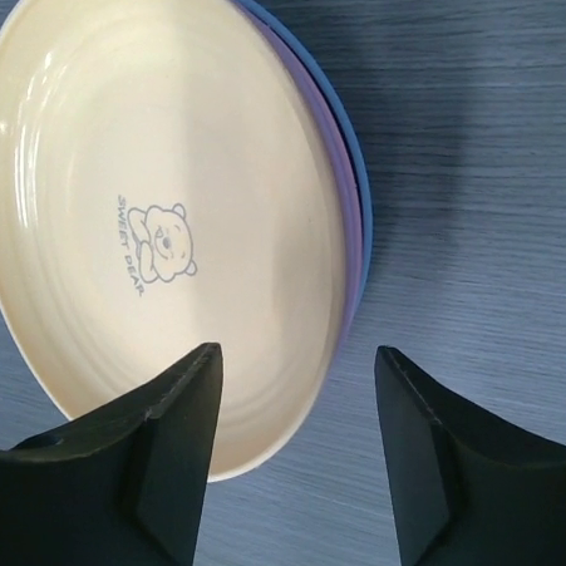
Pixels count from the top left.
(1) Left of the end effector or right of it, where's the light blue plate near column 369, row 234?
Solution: Right
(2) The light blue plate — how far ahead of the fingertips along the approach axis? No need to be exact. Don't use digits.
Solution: Two inches
